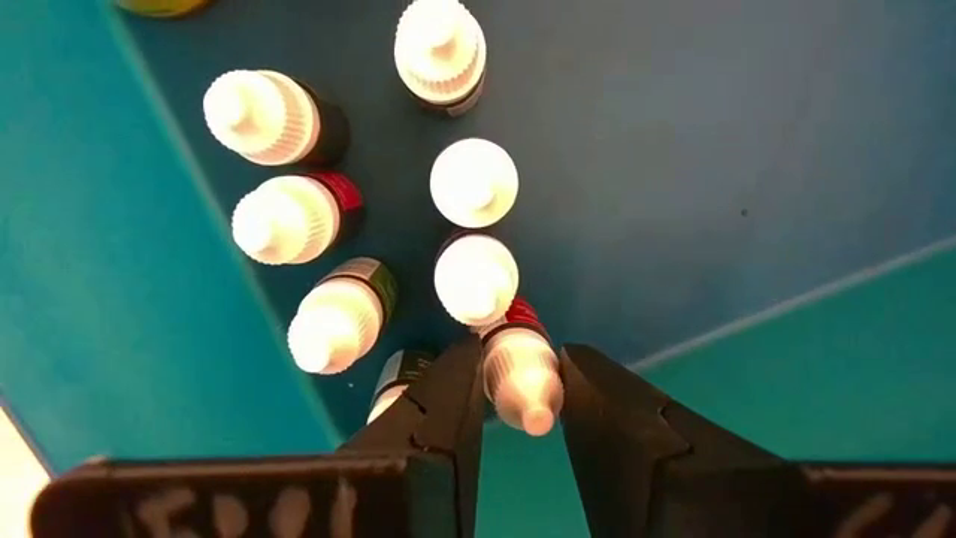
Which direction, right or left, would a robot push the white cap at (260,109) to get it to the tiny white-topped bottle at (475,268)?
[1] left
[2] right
2

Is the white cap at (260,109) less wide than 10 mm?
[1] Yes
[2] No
2

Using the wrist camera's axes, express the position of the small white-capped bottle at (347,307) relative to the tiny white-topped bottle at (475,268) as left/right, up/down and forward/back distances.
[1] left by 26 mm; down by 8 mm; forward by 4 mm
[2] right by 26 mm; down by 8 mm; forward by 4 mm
1

